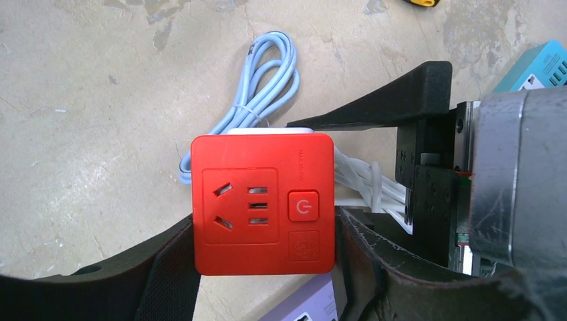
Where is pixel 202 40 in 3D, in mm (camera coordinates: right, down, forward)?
(-88, -127, 297)

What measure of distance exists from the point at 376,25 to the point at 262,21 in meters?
0.135

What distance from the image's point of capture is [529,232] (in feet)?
0.199

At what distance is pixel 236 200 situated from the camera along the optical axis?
116 millimetres

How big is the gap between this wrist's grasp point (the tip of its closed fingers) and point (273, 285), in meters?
0.170

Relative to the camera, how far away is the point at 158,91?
28.4cm

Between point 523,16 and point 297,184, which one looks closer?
point 297,184

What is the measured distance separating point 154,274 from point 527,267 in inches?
3.63

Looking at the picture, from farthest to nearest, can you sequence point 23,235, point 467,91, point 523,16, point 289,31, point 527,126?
point 523,16 > point 467,91 > point 289,31 > point 23,235 > point 527,126

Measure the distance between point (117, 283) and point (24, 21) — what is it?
0.331 metres

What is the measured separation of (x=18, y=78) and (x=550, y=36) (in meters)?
0.627

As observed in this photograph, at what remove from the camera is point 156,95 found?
28.3 cm

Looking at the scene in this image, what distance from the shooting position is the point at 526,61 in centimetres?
35.1

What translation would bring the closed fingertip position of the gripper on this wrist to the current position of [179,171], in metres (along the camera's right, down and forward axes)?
(-0.097, -0.016, 0.130)

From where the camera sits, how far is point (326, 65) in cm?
32.1

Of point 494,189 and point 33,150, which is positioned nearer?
point 494,189

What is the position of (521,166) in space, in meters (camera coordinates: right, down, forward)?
(0.051, 0.001, 0.062)

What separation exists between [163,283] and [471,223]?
0.088 metres

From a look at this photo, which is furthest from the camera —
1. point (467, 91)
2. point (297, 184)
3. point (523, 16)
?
point (523, 16)

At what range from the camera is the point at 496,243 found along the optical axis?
66 millimetres

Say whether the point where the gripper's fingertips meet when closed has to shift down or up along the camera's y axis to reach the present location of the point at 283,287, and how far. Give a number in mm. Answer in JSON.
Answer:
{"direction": "down", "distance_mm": 101}

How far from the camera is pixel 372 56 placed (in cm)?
33.4

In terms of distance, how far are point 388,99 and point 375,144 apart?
0.190 m

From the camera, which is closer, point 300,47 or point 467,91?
point 300,47

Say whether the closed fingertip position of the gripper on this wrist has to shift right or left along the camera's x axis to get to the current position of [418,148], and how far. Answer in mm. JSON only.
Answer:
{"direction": "right", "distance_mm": 81}

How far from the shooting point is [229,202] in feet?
0.382

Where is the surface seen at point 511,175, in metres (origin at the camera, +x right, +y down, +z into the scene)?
(0.050, 0.003, 0.063)
